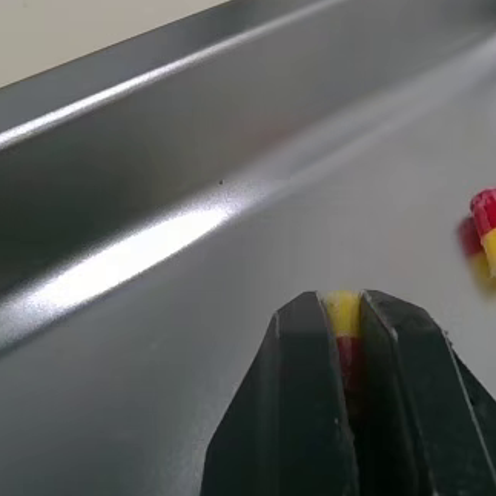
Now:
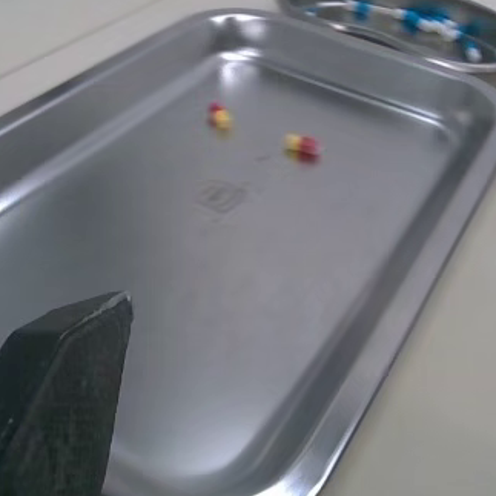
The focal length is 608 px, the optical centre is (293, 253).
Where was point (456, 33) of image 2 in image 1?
out of view
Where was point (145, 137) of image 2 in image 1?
[287, 250]
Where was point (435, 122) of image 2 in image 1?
out of view
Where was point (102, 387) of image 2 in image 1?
on the gripper
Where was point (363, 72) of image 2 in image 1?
out of view
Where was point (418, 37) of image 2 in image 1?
out of view
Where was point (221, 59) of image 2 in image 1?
out of view
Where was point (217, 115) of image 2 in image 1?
out of view
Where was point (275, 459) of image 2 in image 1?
out of view
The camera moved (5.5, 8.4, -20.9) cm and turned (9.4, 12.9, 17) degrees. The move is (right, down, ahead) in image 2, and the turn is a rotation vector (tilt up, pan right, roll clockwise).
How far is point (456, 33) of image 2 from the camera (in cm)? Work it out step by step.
In image 1: out of view, so can't triangulate
Depth by eye ≈ 43.2 cm
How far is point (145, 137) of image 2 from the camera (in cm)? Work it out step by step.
In image 1: (287, 250)
Lens distortion: small
Without the rotation = (287, 250) rotated by (-9.4, -12.9, -17) degrees = (163, 374)
Parallax in y = 374 - 137 = 237 px
Pixels from centre = 374 - 253 = 121 px
Depth = (focal length × move down - pixels from centre × move ahead) / parallax = (608 × 8.4 - 121 × (-20.9)) / 237 = (5107.2 - (-2528.9)) / 237 = 7636.1 / 237 = 32.2 cm
